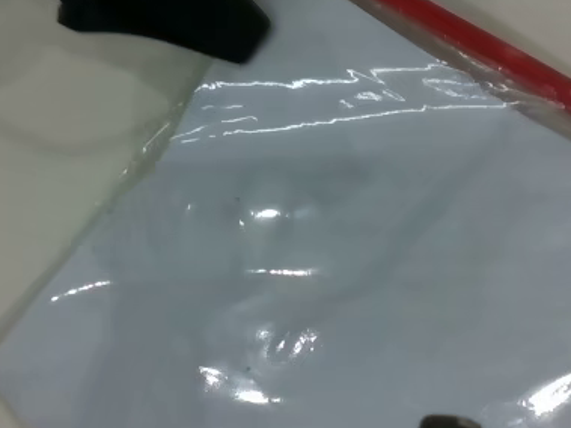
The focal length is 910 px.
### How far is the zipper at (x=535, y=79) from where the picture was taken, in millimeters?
329 millimeters, roughly.

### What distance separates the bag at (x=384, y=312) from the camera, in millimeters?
Maybe 320 millimeters.

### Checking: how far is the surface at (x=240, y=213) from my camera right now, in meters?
It's 0.360 meters away.

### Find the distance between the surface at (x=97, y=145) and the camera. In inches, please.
I'd say 16.0 inches.

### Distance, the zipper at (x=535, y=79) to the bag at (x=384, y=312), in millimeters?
Estimated: 98 millimeters.

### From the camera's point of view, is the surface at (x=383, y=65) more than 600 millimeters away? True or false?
False.

